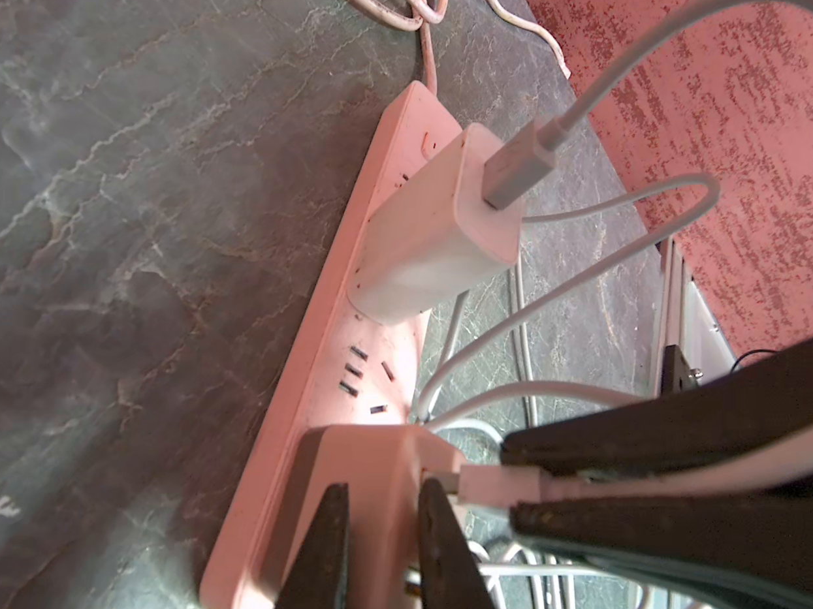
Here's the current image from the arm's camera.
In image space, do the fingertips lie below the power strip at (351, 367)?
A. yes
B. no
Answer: A
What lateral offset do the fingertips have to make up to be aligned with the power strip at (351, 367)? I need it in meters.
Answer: left: 0.011 m
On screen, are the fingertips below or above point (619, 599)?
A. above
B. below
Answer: A
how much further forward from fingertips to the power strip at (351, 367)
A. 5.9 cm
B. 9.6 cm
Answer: A
